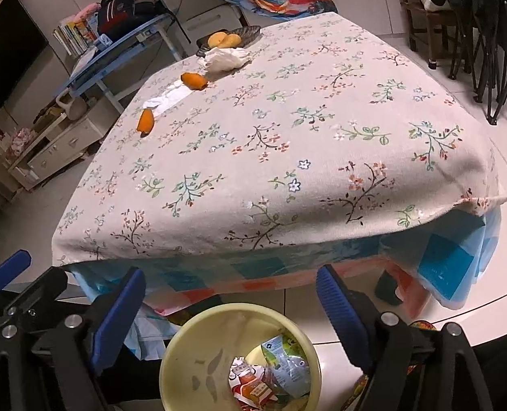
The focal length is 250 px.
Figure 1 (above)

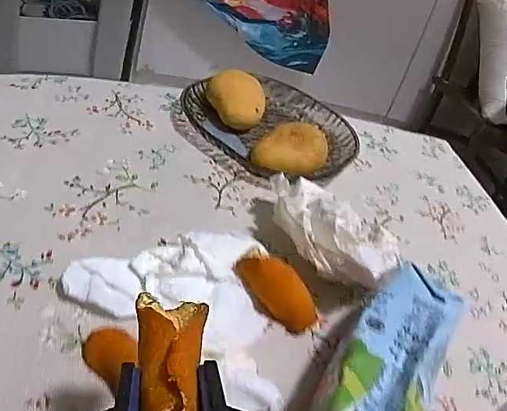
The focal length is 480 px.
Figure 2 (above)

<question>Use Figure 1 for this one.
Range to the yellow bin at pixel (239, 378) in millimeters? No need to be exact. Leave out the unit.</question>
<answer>400</answer>
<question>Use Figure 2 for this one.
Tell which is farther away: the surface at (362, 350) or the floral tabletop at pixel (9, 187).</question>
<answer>floral tabletop at pixel (9, 187)</answer>
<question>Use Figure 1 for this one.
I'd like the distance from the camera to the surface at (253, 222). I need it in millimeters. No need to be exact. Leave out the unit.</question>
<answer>182</answer>
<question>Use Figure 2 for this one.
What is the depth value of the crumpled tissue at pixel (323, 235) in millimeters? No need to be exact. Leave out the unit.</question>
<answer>268</answer>
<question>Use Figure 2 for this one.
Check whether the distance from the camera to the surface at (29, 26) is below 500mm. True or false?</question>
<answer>false</answer>
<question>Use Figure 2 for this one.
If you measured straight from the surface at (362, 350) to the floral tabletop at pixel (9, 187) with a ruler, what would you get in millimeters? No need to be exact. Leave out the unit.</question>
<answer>216</answer>
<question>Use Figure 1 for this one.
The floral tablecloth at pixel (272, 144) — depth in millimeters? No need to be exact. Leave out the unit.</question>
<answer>202</answer>
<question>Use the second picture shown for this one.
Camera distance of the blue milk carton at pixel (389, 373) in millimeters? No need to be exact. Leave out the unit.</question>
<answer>200</answer>
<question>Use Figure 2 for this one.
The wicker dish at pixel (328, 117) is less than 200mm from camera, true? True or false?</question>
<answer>false</answer>
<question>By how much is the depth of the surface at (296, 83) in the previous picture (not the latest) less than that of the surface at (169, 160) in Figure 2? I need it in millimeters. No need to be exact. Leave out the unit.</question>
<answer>73</answer>
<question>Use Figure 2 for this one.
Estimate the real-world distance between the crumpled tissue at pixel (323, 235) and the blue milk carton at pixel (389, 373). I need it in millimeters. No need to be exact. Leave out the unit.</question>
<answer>92</answer>
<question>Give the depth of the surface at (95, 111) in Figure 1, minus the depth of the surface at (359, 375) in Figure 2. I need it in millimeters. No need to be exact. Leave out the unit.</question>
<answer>1161</answer>
